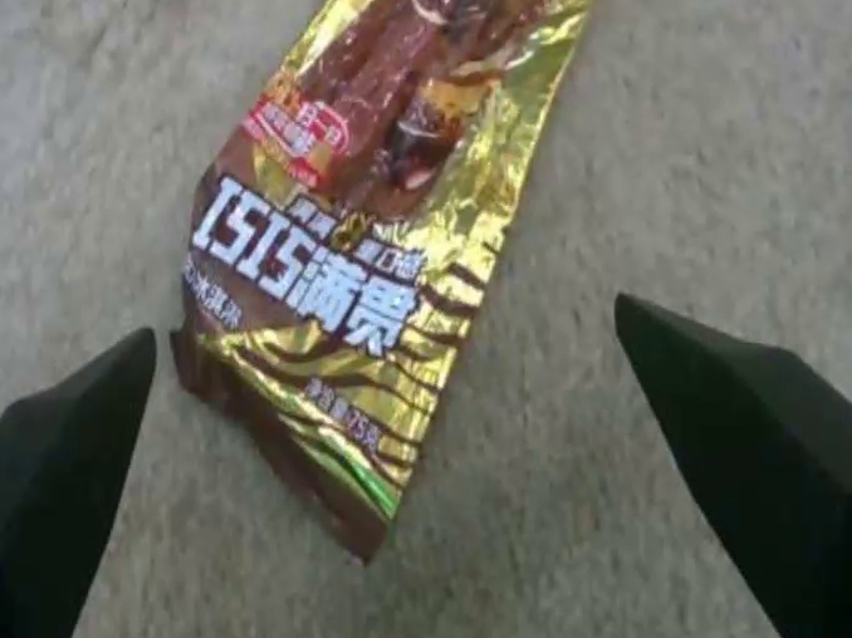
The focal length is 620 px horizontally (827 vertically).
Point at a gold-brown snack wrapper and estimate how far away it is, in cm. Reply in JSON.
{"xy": [378, 199], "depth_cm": 16.1}
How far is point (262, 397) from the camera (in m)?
0.15
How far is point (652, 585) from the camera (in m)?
0.15
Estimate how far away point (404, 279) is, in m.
0.15
